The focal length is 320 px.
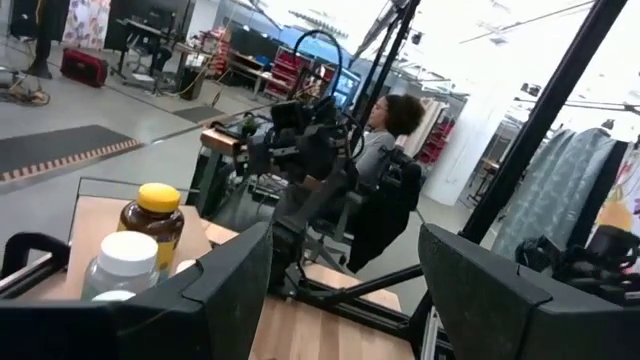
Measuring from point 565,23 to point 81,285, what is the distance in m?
5.427

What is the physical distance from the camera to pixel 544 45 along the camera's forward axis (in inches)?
168.03

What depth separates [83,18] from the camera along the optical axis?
4669 millimetres

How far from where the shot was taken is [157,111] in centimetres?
453.5

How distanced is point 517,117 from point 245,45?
4468mm

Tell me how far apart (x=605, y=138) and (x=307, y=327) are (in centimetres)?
284.8

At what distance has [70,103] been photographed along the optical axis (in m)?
3.578

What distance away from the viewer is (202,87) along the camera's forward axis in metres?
5.640

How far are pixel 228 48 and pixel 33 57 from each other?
8.476 ft

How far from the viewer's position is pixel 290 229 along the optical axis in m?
0.703

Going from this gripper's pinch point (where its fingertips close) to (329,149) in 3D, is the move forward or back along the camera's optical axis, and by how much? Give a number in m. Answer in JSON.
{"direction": "forward", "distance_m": 0.415}

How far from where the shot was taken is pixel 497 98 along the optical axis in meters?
4.639

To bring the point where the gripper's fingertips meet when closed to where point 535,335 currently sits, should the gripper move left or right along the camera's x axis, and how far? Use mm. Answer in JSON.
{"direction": "right", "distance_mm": 28}

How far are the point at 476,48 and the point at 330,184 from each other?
5.329m

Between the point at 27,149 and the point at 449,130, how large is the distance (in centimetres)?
507.1

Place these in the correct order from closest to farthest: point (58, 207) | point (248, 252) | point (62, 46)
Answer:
point (248, 252) → point (58, 207) → point (62, 46)

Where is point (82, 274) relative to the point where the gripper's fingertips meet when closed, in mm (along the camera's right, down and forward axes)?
(-311, 96, 293)

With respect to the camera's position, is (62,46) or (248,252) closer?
(248,252)

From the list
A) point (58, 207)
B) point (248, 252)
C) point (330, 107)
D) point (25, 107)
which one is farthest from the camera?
point (25, 107)

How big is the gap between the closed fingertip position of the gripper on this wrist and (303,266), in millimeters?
734

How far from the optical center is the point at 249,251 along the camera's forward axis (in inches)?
3.17

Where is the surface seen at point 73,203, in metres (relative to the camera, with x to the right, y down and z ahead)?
(-1.626, 0.136, 2.096)

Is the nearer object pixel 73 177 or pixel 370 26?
pixel 73 177

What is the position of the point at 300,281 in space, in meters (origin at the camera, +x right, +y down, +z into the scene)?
(-0.051, 0.234, 0.767)

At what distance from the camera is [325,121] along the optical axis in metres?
0.519

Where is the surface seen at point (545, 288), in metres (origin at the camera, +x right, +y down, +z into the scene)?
(0.044, 0.021, 0.064)
